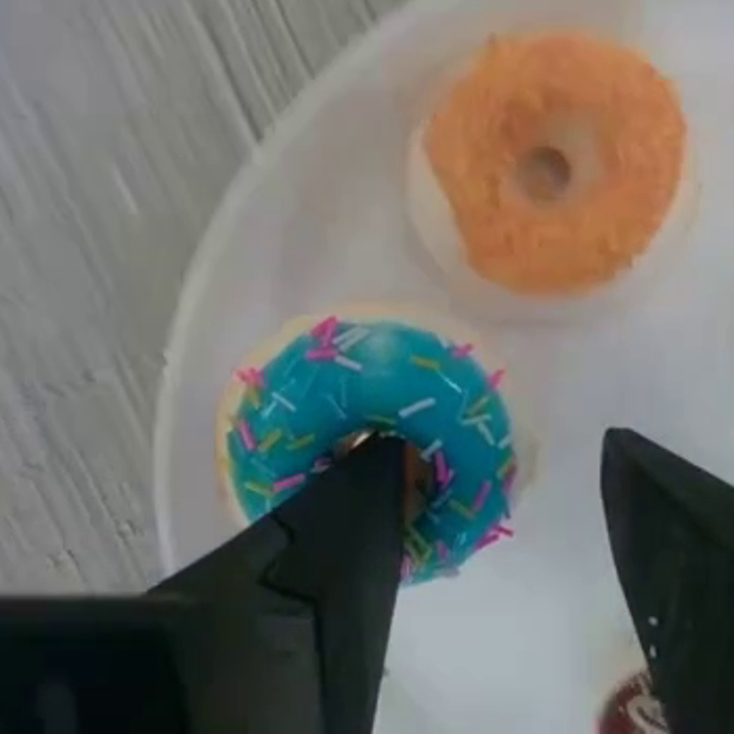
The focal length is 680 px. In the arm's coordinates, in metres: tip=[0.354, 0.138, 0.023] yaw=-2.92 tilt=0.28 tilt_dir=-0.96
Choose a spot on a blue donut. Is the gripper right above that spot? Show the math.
Blue donut: pixel (391, 372)
Going straight down, the gripper lands at: (513, 473)
Gap right in the image ≈ -0.017 m
Gap up in the image ≈ 0.017 m
Image right, in the arm's axes = (cos(yaw), sin(yaw)) = (cos(-2.92), sin(-2.92)) = (-0.976, -0.220)
Image up, in the arm's axes = (-sin(yaw), cos(yaw)) = (0.220, -0.976)
Move = gap right × image right + gap up × image up = -0.017 × (-0.976, -0.220) + 0.017 × (0.220, -0.976) = (0.020, -0.013) m
New position = tip + move = (0.354, 0.138) + (0.020, -0.013) = (0.374, 0.125) m
Length of the move = √(0.020² + (-0.013)²) = 0.024 m
Lined up (within 0.02 m)? 0.024 ≥ 0.02, so no
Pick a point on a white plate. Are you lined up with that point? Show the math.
White plate: pixel (724, 229)
Going straight down, the gripper lands at: (513, 473)
Gap right in the image ≈ 0.039 m
Gap up in the image ≈ 0.040 m
Image right, in the arm's axes = (cos(yaw), sin(yaw)) = (cos(-2.92), sin(-2.92)) = (-0.976, -0.220)
Image up, in the arm's axes = (-sin(yaw), cos(yaw)) = (0.220, -0.976)
Move = gap right × image right + gap up × image up = 0.039 × (-0.976, -0.220) + 0.040 × (0.220, -0.976) = (-0.029, -0.048) m
New position = tip + move = (0.354, 0.138) + (-0.029, -0.048) = (0.325, 0.090) m
Length of the move = √((-0.029)² + (-0.048)²) = 0.056 m
Lined up (within 0.02 m)? 0.056 ≥ 0.02, so no
